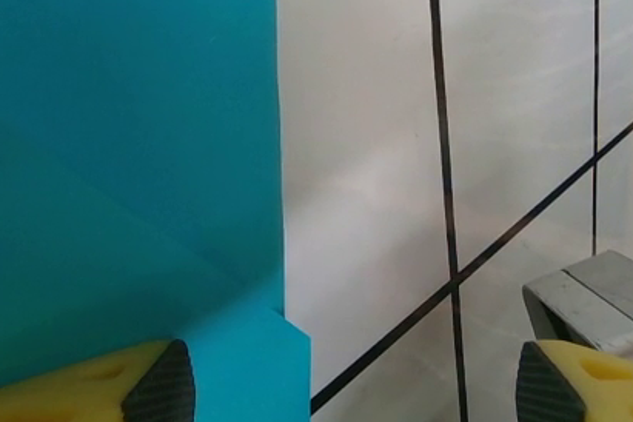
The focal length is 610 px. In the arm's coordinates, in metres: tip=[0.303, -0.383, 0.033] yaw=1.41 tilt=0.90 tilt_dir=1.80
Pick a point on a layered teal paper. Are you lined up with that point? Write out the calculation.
Layered teal paper: at (56, 173)
Going straight down, the gripper lands at: (259, 325)
Offset right in the picture ≈ -0.033 m
Offset up in the picture ≈ 0.033 m
Picture right, in the arm's axes = (cos(yaw), sin(yaw)) = (cos(1.41), sin(1.41)) = (0.160, 0.987)
Picture up, in the arm's axes = (-sin(yaw), cos(yaw)) = (-0.987, 0.160)
Move = offset right · picture right + offset up · picture up = -0.033 · (0.160, 0.987) + 0.033 · (-0.987, 0.160) = (-0.038, -0.027) m
New position = tip + move = (0.303, -0.383) + (-0.038, -0.027) = (0.265, -0.410) m
Distance to move = √((-0.038)² + (-0.027)²) = 0.047 m
Lined up (within 0.02 m)? 0.047 ≥ 0.02, so no
